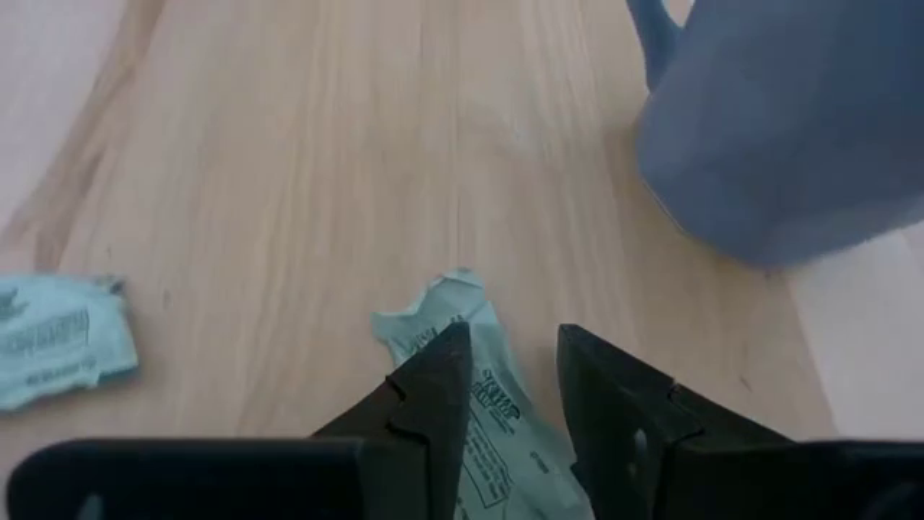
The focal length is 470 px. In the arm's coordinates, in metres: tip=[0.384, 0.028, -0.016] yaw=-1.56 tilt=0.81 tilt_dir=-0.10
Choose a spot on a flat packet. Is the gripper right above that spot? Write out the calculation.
Flat packet: at (506, 412)
Where the gripper would land: (509, 343)
Gap right in the image ~ -0.002 m
Gap up in the image ~ -0.016 m
Image right, in the arm's axes = (cos(yaw), sin(yaw)) = (cos(-1.56), sin(-1.56)) = (0.011, -1.000)
Image up, in the arm's axes = (-sin(yaw), cos(yaw)) = (1.000, 0.011)
Move = gap right * image right + gap up * image up = -0.002 * (0.011, -1.000) + (-0.016) * (1.000, 0.011) = (-0.016, 0.002) m
Goal = tip + move = (0.384, 0.028) + (-0.016, 0.002) = (0.368, 0.030) m
Length of the move = sqrt((-0.016)**2 + 0.002**2) = 0.016 m
Lined up (within 0.02 m)? 0.016 < 0.02, so yes
